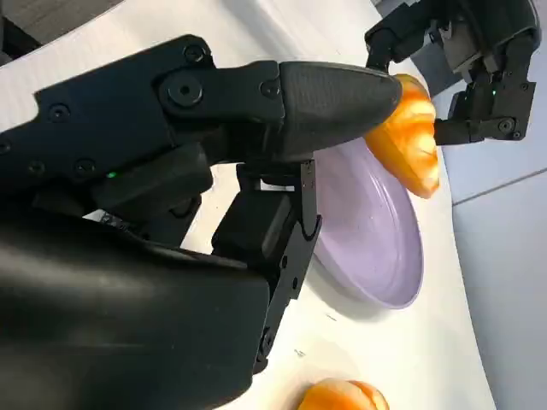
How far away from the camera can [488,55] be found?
21.1 centimetres

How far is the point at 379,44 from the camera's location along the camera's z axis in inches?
10.02

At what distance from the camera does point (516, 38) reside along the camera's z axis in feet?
0.670

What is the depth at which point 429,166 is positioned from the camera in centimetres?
22.6

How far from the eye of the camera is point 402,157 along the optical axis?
0.736ft

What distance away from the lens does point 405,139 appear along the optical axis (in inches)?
8.72
